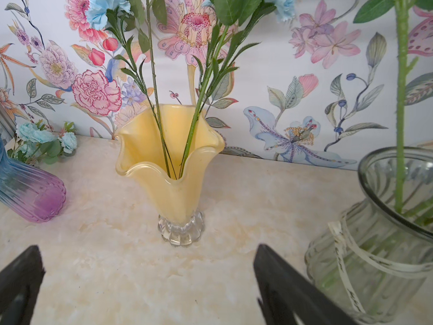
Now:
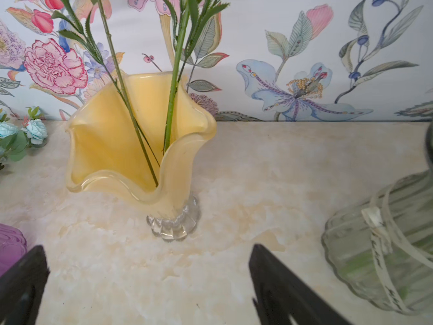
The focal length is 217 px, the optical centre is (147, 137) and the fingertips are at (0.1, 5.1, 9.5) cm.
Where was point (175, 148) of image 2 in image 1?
[195, 154]
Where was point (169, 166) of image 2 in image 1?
[190, 165]
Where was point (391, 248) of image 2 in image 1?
[346, 251]
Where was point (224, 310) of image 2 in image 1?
[218, 308]
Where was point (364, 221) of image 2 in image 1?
[330, 232]
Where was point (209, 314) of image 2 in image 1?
[205, 309]
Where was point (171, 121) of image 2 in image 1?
[191, 140]
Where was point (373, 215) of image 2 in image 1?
[336, 227]
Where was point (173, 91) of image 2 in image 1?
[195, 119]
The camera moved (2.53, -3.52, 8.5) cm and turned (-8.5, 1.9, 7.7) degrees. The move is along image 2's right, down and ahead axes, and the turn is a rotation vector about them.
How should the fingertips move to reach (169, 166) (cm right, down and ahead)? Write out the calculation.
In image 1: (190, 165)
Lens distortion: small
With the camera's turn undone = (190, 165) rotated by (8.5, -1.9, -7.7) degrees = (184, 127)
Shift in y = 127 - 166 = -39 px
Pixels from centre = 127 - 137 = -10 px
Depth = (focal length * move down - pixels from centre * move ahead) / shift = (217 * (-3.52) - (-10) * 8.5) / (-39) = (-763.84 - (-85)) / (-39) = -678.84 / (-39) = 17.4 cm
Right of the camera = (x - centre x) * depth / focal length = (169 - 147) * 17.4 / 217 = 1.8 cm
Down from the camera = (y - centre y) * depth / focal length = (166 - 137) * 17.4 / 217 = 2.3 cm
Offset = (right, down, depth) - fingertips = (1.8, 2.3, 17.4) - (0.1, 5.1, 9.5) = (1.7, -2.8, 7.9) cm
If I closed now, would that point be between the fingertips? no
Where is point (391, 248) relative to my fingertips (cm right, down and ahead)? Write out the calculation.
In image 1: (346, 251)
Lens distortion: small
With the camera's turn undone = (346, 251) rotated by (8.5, -1.9, -7.7) degrees = (333, 186)
Shift in y = 186 - 248 = -62 px
Pixels from centre = 186 - 137 = 49 px
Depth = (focal length * move down - pixels from centre * move ahead) / shift = (217 * (-3.52) - 49 * 8.5) / (-62) = (-763.84 - 416.5) / (-62) = -1180.34 / (-62) = 19.0 cm
Right of the camera ≈ 21.3 cm
Down from the camera ≈ 9.1 cm
Offset = (right, down, depth) - fingertips = (21.3, 9.1, 19.0) - (0.1, 5.1, 9.5) = (21.2, 4.0, 9.5) cm
If I closed now, would that point be between the fingertips? no
